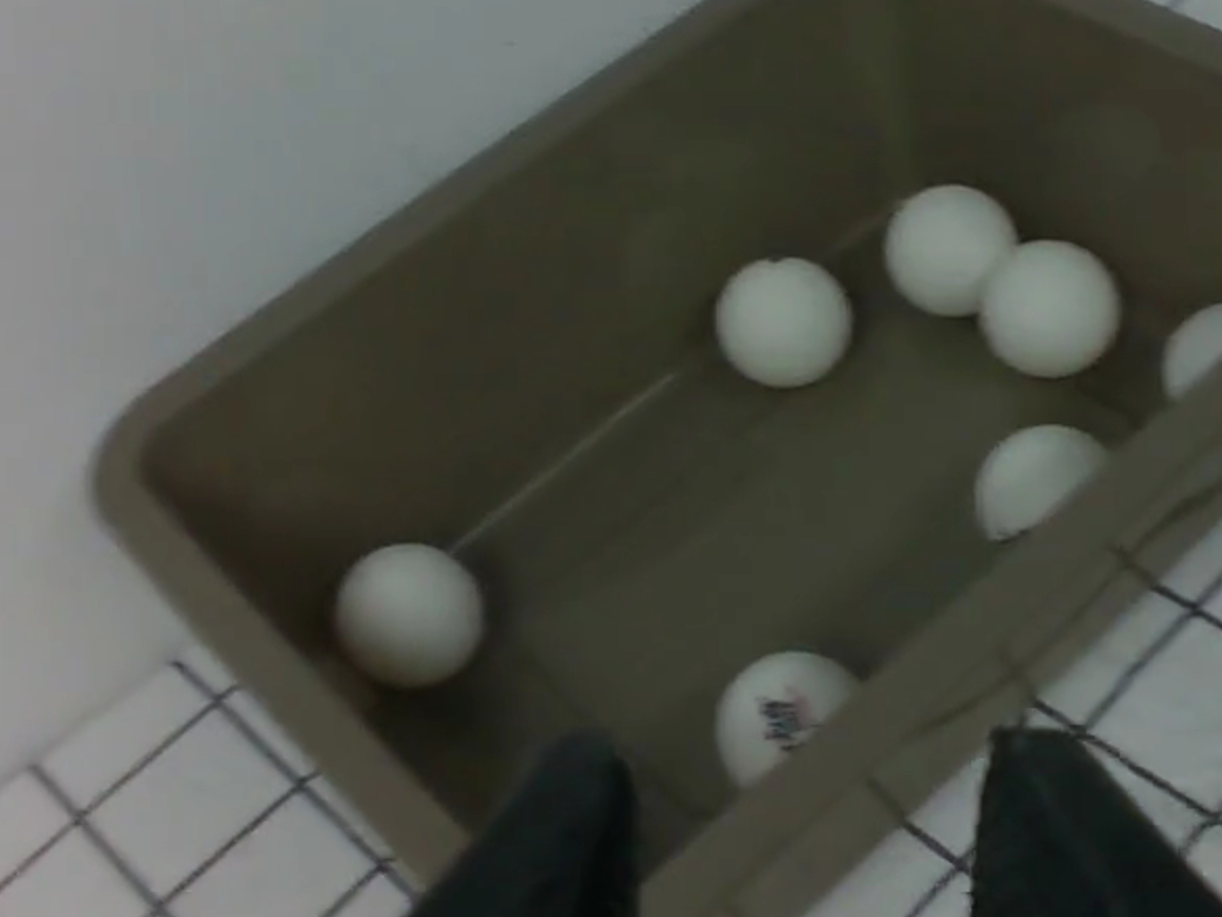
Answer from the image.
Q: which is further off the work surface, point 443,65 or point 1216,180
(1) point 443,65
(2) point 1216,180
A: 1
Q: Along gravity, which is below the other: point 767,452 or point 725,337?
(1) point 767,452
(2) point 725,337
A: 1
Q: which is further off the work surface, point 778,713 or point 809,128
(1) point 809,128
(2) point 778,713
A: 1
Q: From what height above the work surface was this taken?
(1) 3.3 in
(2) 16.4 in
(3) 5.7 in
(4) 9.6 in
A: 2
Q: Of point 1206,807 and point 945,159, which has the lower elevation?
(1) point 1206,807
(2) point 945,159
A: 1
